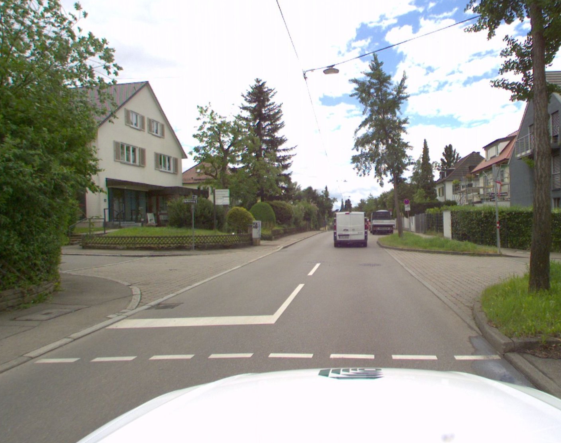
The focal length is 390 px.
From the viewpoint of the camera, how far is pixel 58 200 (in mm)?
8759

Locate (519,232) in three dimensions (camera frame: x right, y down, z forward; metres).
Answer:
(10.93, 0.49, 15.99)

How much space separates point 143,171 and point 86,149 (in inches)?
892

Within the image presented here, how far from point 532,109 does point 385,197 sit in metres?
53.8

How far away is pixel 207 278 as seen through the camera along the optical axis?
35.7 feet

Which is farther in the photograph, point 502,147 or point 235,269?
point 502,147

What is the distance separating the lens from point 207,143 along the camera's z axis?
35712 millimetres

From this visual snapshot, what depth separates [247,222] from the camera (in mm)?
27530

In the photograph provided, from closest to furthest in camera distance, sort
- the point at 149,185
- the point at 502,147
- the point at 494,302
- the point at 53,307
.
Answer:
the point at 494,302
the point at 53,307
the point at 149,185
the point at 502,147

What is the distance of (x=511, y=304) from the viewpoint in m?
4.88

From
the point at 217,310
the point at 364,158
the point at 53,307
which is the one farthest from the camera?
the point at 364,158

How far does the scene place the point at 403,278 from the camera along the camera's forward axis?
9.35 meters

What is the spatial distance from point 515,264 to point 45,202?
12530 mm

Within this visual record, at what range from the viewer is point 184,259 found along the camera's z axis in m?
16.6

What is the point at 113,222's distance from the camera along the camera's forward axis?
90.9 ft

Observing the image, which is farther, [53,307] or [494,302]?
[53,307]

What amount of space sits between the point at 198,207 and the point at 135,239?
4.37 m

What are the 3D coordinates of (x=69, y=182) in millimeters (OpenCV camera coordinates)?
(-4427, -842, 9274)

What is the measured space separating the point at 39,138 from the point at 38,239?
6.18 ft

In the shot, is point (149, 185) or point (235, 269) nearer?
point (235, 269)

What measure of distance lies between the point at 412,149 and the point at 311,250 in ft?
28.3

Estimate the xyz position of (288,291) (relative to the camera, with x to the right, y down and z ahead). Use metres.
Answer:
(0.25, 1.46, 8.24)

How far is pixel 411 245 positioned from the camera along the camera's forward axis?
17.4 metres
